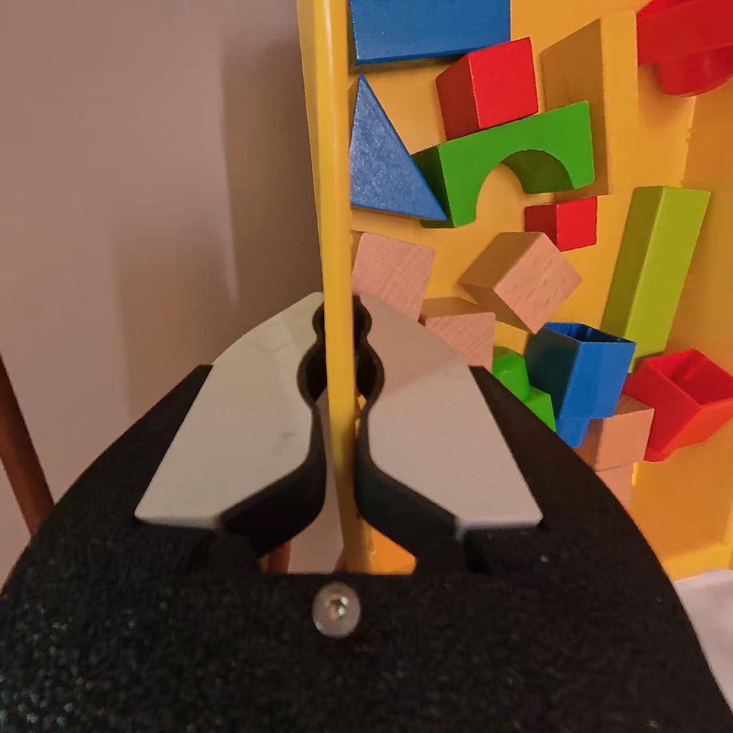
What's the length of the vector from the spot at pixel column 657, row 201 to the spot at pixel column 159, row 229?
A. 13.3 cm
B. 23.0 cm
B
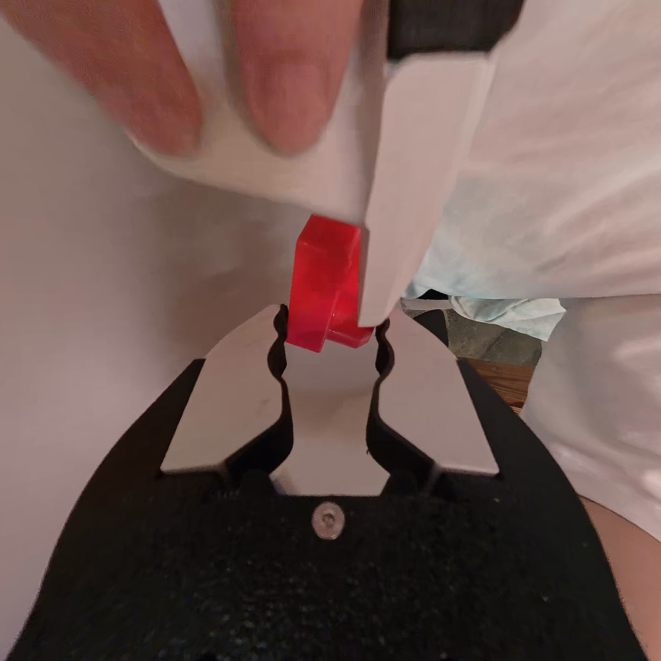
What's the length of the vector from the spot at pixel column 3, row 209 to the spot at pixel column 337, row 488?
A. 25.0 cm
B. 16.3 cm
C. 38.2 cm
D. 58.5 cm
C
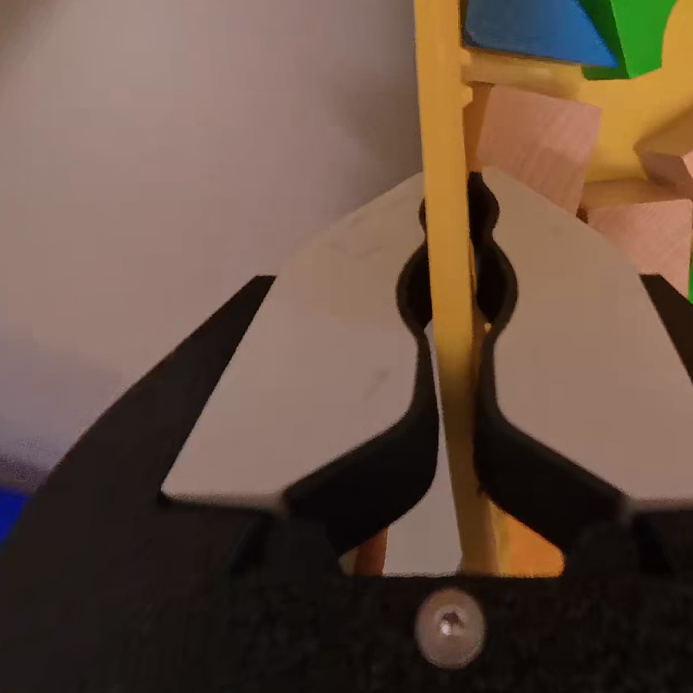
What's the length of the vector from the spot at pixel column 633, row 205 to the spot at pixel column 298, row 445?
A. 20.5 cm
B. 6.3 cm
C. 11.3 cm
C
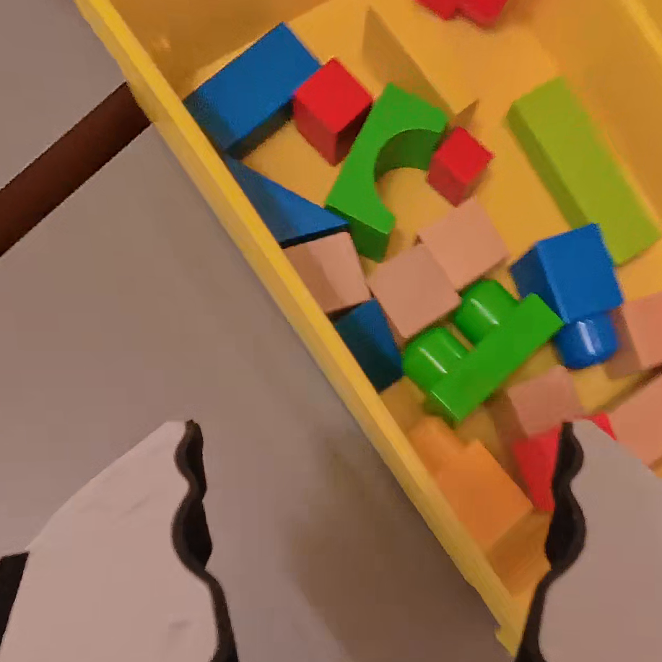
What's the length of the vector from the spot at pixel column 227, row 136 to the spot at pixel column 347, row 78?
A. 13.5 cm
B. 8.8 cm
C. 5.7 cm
C
